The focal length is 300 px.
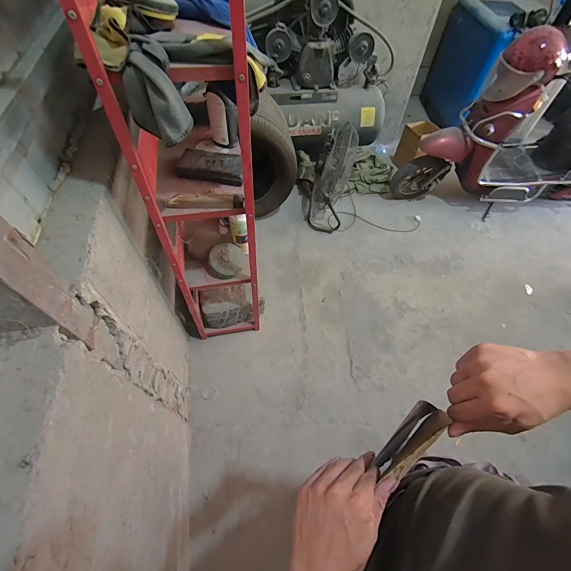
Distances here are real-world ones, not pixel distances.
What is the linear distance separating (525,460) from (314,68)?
223.6cm

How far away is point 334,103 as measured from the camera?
193.6cm

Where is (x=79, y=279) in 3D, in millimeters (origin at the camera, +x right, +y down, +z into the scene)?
(-439, -13, 646)

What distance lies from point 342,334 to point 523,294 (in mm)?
1113

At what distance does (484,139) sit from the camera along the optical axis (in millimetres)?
1643

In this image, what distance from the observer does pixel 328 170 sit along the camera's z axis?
1845 mm

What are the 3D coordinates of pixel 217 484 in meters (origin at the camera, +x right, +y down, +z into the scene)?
(-0.258, 0.755, 1.149)

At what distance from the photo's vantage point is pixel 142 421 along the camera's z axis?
2.726ft

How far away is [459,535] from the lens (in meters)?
0.288

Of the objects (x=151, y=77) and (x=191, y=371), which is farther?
(x=191, y=371)

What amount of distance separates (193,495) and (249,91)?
1.302m

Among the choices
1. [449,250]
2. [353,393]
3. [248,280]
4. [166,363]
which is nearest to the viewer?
[166,363]

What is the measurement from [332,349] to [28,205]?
126.0 centimetres

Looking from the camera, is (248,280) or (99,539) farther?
(248,280)

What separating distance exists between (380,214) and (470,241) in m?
0.604

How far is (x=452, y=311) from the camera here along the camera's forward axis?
5.443 feet

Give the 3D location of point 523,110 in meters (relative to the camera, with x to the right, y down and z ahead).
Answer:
(1.153, -0.847, 1.464)

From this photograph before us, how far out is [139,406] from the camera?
32.42 inches

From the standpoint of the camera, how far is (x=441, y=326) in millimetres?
1600

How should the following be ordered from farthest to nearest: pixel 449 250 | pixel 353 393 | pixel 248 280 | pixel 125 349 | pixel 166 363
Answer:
pixel 449 250 > pixel 353 393 > pixel 248 280 > pixel 166 363 > pixel 125 349

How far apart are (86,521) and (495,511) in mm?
632

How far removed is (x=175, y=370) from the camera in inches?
47.43

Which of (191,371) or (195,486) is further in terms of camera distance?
(191,371)
